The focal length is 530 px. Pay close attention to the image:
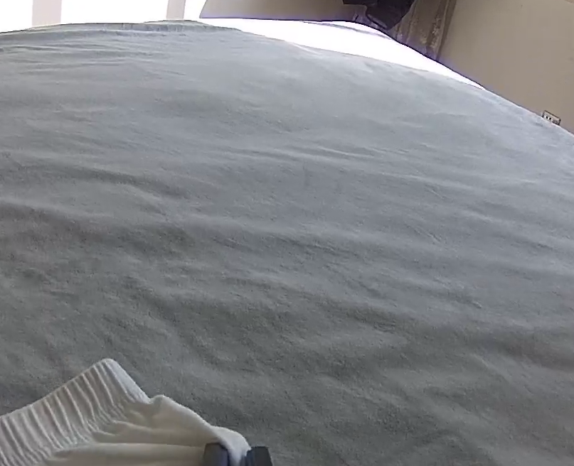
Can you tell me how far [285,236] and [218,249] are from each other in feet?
0.18

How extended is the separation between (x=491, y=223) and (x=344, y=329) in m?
0.26

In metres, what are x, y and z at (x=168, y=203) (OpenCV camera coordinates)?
(-0.084, -0.022, 0.372)

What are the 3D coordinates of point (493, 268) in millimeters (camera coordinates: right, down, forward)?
(168, 24, 408)

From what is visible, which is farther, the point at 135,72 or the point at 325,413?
the point at 135,72

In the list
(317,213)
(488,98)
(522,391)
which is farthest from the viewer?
(488,98)

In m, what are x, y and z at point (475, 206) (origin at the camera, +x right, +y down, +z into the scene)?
(0.189, -0.032, 0.512)

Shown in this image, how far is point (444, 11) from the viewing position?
2.22 meters

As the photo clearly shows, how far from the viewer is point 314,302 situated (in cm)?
30.9

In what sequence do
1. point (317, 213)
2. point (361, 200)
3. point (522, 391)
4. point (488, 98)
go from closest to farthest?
1. point (522, 391)
2. point (317, 213)
3. point (361, 200)
4. point (488, 98)

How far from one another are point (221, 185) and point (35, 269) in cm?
17.4

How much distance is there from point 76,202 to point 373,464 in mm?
260

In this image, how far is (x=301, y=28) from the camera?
49.13 inches

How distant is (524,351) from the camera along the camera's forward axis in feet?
1.05

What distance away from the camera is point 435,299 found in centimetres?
34.4

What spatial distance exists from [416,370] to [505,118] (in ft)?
2.85

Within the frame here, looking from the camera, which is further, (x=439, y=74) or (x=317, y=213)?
(x=439, y=74)

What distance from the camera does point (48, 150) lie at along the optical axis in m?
0.42

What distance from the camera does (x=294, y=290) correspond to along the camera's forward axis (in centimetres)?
31.4

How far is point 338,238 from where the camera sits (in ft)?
1.26

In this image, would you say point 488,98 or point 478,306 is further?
point 488,98

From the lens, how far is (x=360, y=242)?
386 millimetres

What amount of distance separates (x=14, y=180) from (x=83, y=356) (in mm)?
201
